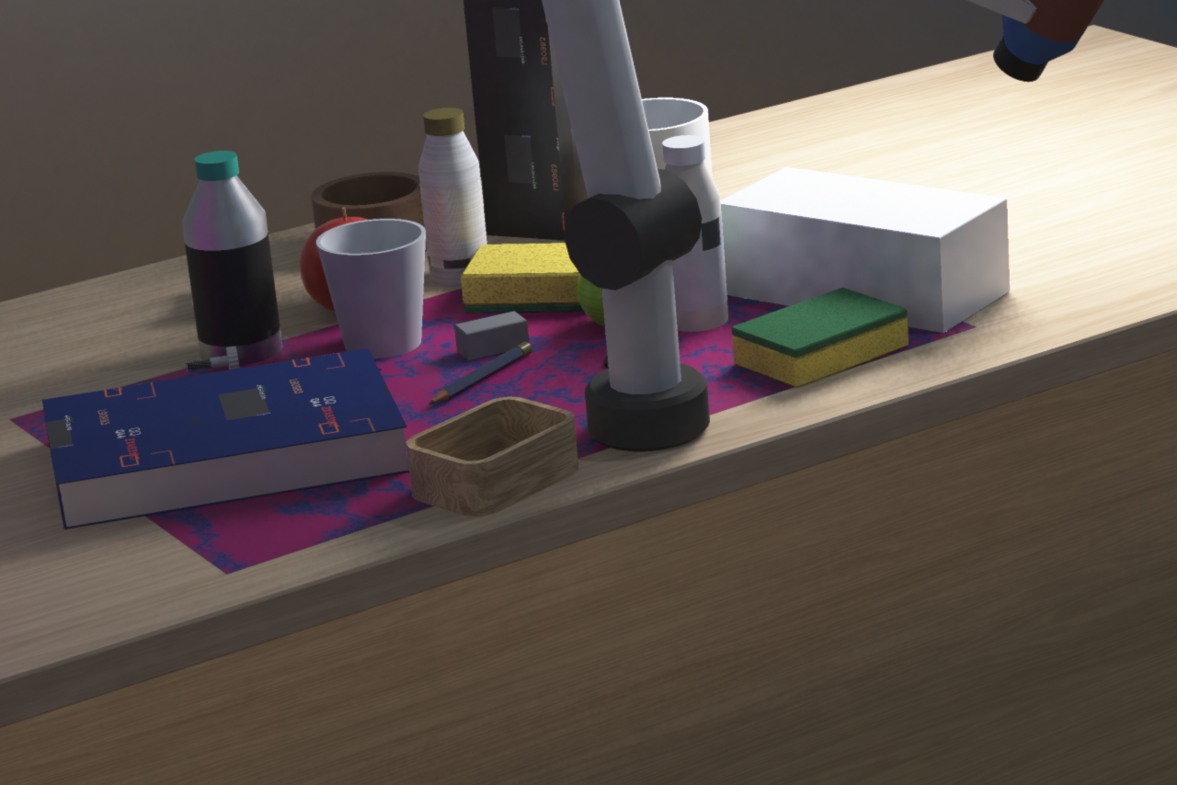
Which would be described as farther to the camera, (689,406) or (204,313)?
(204,313)

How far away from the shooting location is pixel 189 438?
1.914m

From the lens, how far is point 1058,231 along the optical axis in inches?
88.58

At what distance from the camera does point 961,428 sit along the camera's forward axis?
13.451ft

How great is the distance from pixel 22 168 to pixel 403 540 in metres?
2.999

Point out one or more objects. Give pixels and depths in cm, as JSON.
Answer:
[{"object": "bolt", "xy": [217, 361], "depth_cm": 210.2}, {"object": "cup", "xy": [376, 283], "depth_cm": 208.4}]

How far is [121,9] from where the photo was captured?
4647mm

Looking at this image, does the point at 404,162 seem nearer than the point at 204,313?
No

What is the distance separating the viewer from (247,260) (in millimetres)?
2099

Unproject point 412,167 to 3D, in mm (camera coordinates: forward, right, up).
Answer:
(4902, -293, 374)

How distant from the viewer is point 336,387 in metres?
1.977

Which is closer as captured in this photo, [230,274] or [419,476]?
[419,476]

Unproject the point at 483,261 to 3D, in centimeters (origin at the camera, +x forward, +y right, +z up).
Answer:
(219.9, -7.9, 9.8)

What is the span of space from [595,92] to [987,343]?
0.369m

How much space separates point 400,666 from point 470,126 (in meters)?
1.561

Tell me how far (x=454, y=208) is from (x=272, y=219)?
2.665m

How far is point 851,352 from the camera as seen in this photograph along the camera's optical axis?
201.6cm

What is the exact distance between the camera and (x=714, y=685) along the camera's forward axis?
11.313 ft
